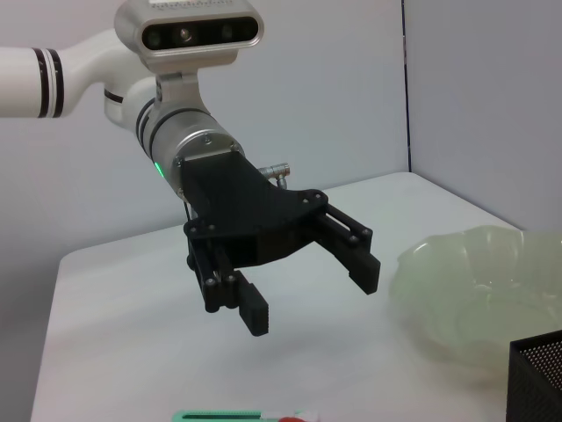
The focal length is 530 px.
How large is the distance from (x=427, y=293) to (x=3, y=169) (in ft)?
1.972

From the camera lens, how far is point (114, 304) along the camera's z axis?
65.9 centimetres

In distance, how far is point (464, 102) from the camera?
75.6 cm

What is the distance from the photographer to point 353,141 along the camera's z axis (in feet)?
3.000

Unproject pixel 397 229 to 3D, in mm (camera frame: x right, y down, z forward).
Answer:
(155, 25, 748)

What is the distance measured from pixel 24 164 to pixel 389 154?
0.583 m

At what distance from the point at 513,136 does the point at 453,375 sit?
0.341 metres

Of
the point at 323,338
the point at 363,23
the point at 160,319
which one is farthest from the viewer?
the point at 363,23

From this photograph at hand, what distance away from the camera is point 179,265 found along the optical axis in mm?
732

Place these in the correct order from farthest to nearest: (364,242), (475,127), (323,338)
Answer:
(475,127), (323,338), (364,242)

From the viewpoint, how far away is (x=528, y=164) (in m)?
0.662

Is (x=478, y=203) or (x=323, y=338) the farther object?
(x=478, y=203)

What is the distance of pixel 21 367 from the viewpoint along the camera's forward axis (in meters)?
0.877

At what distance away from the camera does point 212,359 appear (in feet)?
1.760

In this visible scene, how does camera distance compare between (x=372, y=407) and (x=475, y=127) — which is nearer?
(x=372, y=407)

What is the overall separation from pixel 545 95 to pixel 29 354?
84.1 cm

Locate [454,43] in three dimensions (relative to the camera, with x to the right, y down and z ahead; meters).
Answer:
(0.233, -0.235, 0.748)

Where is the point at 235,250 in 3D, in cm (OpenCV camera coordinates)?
(-2.8, 2.1, 29.1)

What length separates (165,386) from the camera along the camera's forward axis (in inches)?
20.01

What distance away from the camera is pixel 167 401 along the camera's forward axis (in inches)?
19.29

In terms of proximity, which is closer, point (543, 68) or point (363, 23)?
point (543, 68)

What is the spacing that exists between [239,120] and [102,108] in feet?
0.672

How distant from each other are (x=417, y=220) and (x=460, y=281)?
0.676ft
